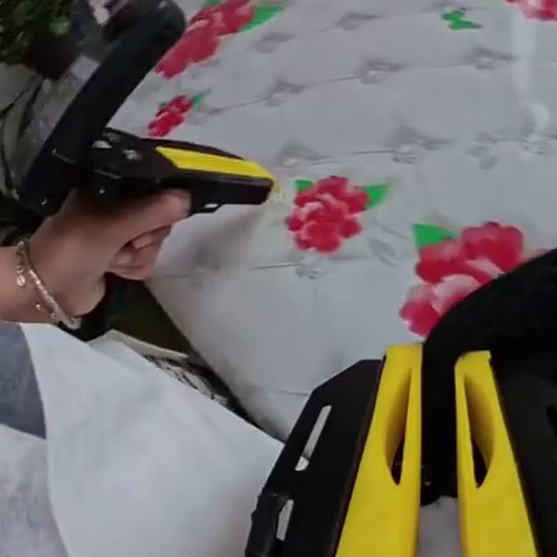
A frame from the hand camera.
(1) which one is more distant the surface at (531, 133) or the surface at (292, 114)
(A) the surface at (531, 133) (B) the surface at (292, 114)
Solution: (B) the surface at (292, 114)
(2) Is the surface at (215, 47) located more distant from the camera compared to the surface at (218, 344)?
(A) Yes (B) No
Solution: (A) Yes
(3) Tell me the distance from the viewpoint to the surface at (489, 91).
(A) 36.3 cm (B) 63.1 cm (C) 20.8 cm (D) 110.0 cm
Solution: (A) 36.3 cm
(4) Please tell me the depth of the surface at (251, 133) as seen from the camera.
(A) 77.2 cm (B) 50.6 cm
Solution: (B) 50.6 cm
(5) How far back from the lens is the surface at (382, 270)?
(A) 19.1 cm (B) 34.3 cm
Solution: (B) 34.3 cm
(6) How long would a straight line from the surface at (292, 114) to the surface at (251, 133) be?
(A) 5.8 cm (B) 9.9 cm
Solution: (A) 5.8 cm
